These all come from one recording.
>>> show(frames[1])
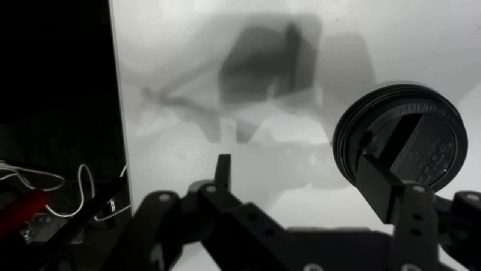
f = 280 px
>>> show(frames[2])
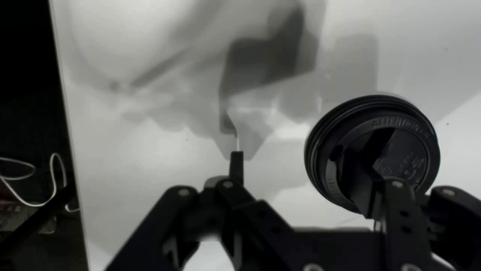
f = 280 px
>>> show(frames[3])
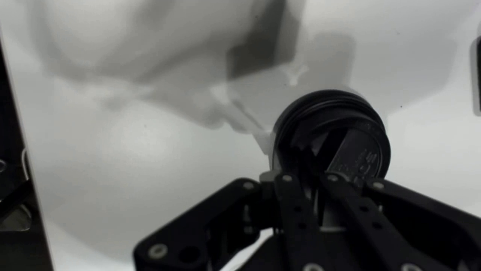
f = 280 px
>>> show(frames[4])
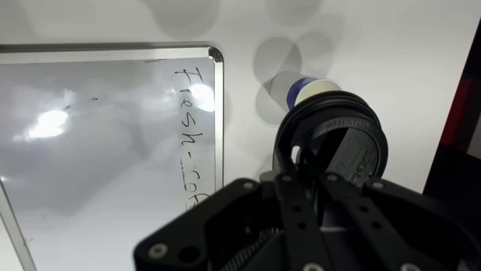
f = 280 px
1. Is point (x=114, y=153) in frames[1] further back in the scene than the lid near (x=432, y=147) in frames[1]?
Yep
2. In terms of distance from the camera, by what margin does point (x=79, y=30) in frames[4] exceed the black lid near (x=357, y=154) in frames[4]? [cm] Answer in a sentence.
Relative to the black lid near (x=357, y=154) in frames[4], point (x=79, y=30) in frames[4] is further back by 11.5 cm.
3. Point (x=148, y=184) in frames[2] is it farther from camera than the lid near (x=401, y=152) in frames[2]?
Yep
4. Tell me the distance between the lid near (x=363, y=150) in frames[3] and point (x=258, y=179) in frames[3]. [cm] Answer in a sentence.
From the lid near (x=363, y=150) in frames[3] to point (x=258, y=179) in frames[3] it is 7.1 cm.
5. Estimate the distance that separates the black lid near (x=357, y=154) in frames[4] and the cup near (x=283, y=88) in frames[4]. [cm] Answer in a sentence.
The actual distance between the black lid near (x=357, y=154) in frames[4] and the cup near (x=283, y=88) in frames[4] is close to 19.9 cm.
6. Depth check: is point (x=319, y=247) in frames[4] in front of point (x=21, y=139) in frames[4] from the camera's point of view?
Yep
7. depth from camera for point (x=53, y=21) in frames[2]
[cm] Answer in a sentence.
Relative to the camera, point (x=53, y=21) in frames[2] sits at a depth of 14.6 cm.
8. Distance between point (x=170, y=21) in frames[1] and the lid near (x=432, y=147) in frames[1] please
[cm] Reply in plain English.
Straight-line distance, point (x=170, y=21) in frames[1] to the lid near (x=432, y=147) in frames[1]: 16.9 cm.
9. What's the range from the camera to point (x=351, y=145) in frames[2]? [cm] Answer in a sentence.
From where the picture was taken, point (x=351, y=145) in frames[2] is about 15.1 cm away.
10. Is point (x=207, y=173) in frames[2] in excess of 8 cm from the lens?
Yep
